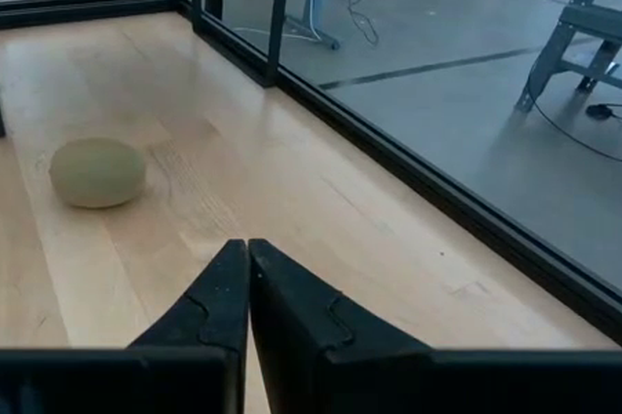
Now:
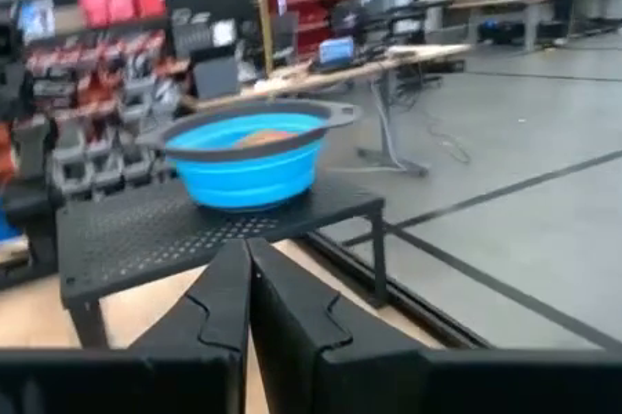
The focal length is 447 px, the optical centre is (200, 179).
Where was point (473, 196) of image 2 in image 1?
[373, 74]
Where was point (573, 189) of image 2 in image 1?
[455, 80]
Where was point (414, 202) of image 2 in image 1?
[323, 70]
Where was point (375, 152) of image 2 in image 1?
[296, 19]
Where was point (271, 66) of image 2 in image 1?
out of view
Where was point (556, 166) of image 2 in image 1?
[448, 58]
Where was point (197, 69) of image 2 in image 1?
out of view
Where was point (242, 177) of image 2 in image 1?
out of view
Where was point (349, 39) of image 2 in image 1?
out of view
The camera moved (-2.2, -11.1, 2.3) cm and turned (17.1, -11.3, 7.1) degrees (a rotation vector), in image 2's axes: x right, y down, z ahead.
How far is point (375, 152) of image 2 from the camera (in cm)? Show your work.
Match in image 1: (296, 19)
Lens distortion: small
With the camera's turn undone = (296, 19) rotated by (-17.1, 11.3, -7.1) degrees = (372, 138)
Disparity in y = 138 − 152 = -14 px
Pixels from centre = 138 − 179 = -41 px
Depth = (focal length × move down − pixels from centre × move ahead) / disparity = (447 × (-11.1) − (-41) × 2.3) / (-14) = (-4961.7 − (-94.3)) / (-14) = -4867.4 / (-14) = 347.7 cm
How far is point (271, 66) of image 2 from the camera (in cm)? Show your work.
Match in image 1: out of view, so can't triangulate
Estimated depth ≈ 304.8 cm
